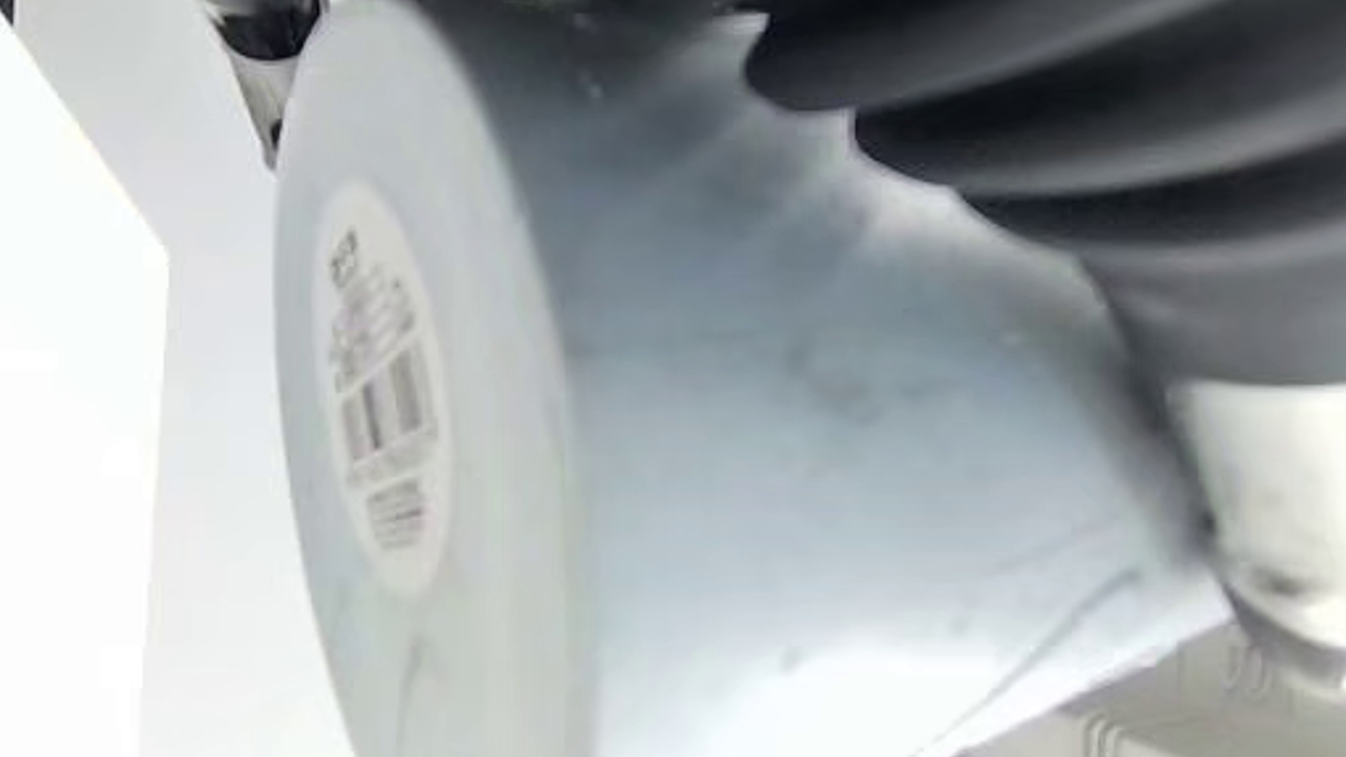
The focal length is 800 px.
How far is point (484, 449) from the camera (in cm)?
7.0
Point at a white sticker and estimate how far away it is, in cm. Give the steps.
Pixel: (381, 352)
Edge pixels: (354, 185), (415, 594)
Span in pixels = sqrt((415 - 354)**2 + (594 - 185)**2) = 414 px
True span ~ 4.3 cm
Depth = focal length * true span / span in pixels = 800 * 4.3 / 414 = 8.3 cm
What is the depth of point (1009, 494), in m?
0.068
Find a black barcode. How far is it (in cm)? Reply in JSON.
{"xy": [386, 410], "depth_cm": 8.2}
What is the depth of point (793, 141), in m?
0.067
